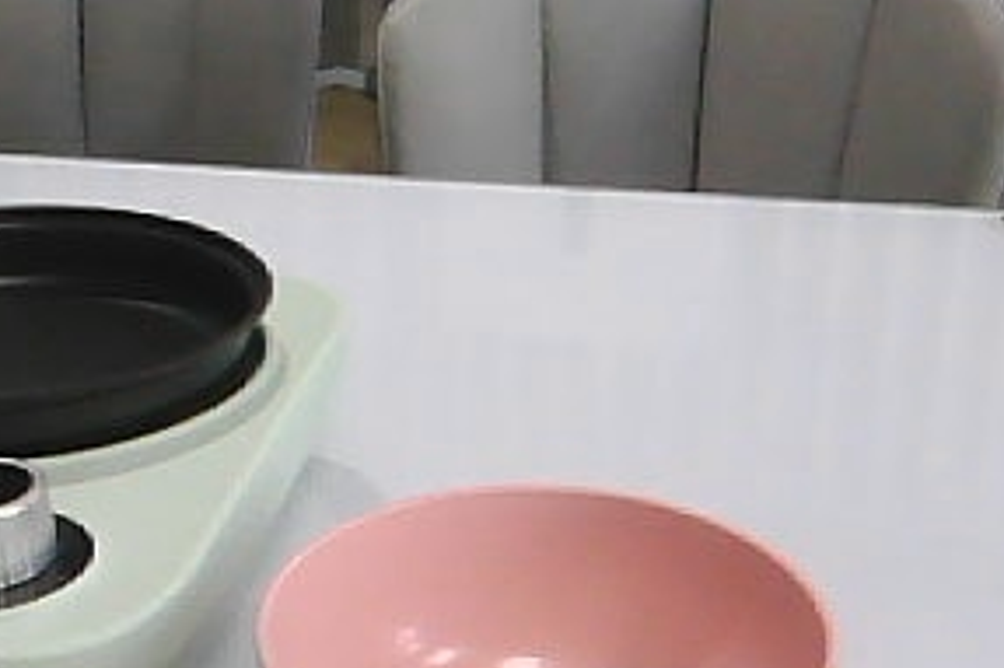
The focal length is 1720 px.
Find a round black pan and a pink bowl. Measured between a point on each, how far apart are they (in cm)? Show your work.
Round black pan: pixel (36, 334), depth: about 54.8 cm
Pink bowl: pixel (536, 596), depth: about 44.0 cm
Offset across the image: about 17.2 cm
Depth offset = 54.8 - 44.0 = 10.8 cm
Distance = sqrt(offset across the image^2 + depth offset^2) = sqrt(17.2^2 + 10.8^2) = 20.3 cm
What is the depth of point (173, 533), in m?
0.423
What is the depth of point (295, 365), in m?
0.521
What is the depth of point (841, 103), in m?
1.297
